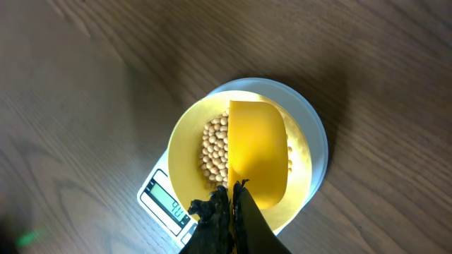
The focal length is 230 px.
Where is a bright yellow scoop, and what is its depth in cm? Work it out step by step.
Pixel: (258, 137)
Edge pixels: (228, 154), (287, 154)
Span in pixels = 287 - 228 = 59 px
Real span ~ 3.2 cm
Depth = focal length * real span / span in pixels = 230 * 3.2 / 59 = 12.5 cm
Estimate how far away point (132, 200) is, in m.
0.311
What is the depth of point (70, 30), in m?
0.338
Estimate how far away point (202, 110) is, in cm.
20.3
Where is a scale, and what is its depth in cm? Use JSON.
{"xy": [156, 196], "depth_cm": 28.2}
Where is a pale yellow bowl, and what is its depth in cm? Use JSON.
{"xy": [187, 178], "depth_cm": 21.3}
